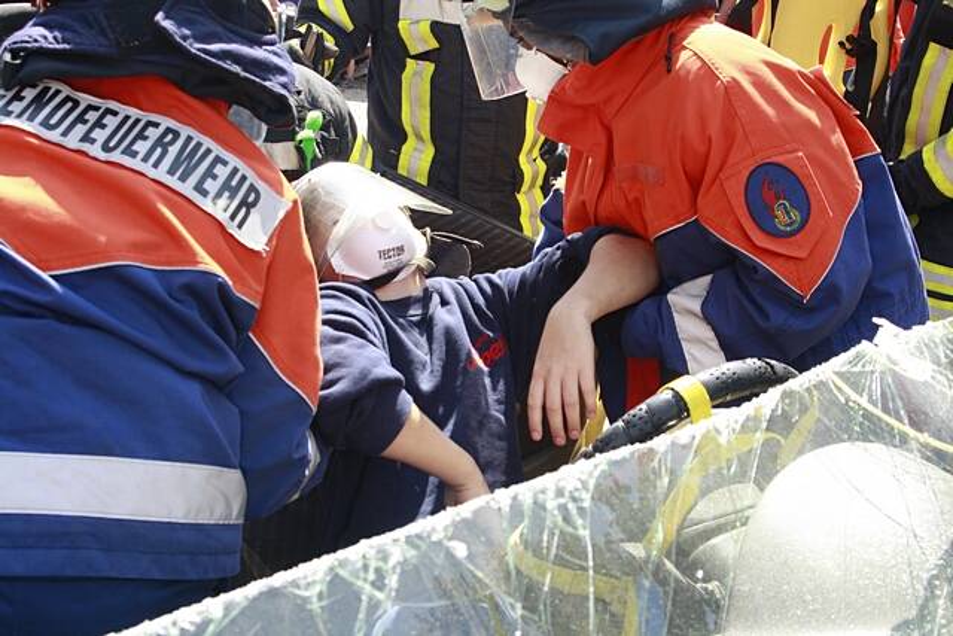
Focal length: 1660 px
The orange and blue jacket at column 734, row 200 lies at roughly 2.349 m from the camera.
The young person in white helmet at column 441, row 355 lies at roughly 2.437 m from the camera.
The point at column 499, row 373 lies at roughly 2.508 m from the camera.
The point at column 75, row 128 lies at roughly 1.976 m from the camera.
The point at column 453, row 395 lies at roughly 2.432 m from the camera.
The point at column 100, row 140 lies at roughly 1.975 m from the camera.
